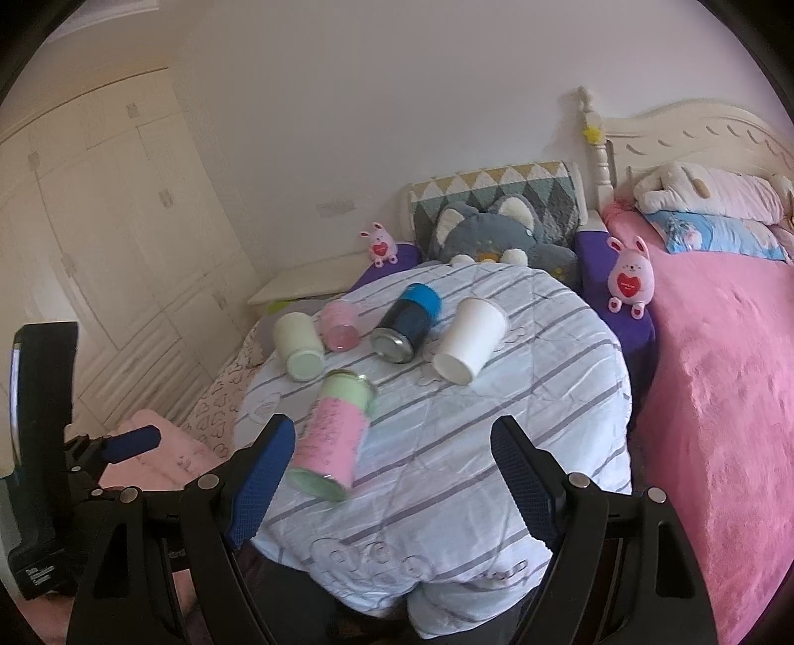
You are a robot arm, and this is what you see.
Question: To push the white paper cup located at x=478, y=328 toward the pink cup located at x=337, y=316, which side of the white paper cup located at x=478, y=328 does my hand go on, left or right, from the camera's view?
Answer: right

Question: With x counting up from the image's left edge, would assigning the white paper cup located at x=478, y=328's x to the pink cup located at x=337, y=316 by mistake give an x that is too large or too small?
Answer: too large

